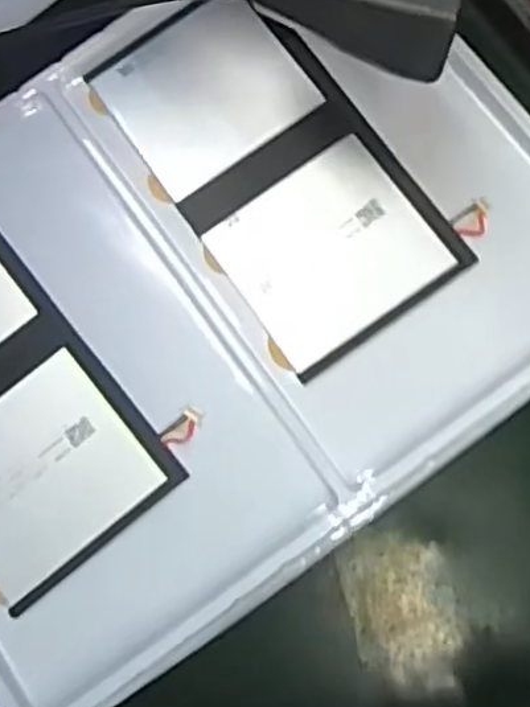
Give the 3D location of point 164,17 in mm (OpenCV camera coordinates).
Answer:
(-47, -158, 380)

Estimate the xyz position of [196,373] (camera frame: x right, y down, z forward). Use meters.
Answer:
(-0.030, 0.008, 0.371)

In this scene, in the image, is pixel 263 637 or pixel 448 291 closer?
pixel 448 291

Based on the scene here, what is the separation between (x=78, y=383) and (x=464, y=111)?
0.684ft

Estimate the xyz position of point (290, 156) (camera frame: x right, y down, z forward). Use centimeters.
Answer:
(1.1, -8.8, 37.1)

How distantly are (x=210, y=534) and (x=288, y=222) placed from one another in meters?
0.138

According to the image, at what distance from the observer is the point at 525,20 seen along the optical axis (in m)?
0.390

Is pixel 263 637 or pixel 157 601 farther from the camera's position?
pixel 263 637

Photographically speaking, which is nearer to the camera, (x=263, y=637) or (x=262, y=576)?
(x=262, y=576)

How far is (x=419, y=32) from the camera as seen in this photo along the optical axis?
28.1 cm

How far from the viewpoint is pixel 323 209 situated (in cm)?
37.0

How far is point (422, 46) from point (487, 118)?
0.097 metres

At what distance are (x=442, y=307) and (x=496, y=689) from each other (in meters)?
0.168

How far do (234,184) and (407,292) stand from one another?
0.090 m

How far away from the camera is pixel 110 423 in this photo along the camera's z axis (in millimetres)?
364

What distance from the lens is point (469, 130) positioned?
0.372 meters

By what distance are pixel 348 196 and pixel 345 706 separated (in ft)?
0.733

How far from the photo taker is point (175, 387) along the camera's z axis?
14.53 inches

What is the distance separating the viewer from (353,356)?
366 millimetres

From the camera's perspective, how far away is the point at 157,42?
38.2 centimetres

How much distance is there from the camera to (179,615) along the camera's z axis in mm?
353
